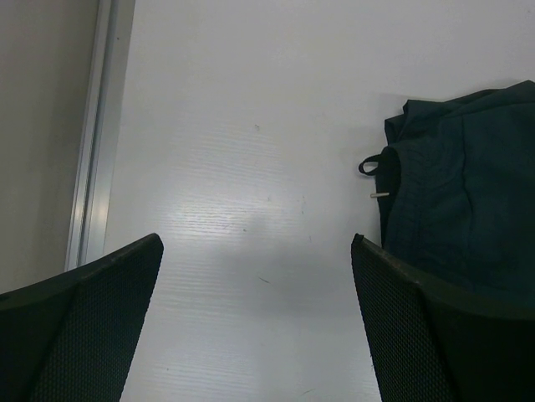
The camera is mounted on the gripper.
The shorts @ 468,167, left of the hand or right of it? The shorts @ 468,167 is positioned to the gripper's right.
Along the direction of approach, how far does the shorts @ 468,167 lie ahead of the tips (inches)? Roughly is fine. The along-axis distance from the fingertips to the shorts @ 468,167 works out to 7 inches.
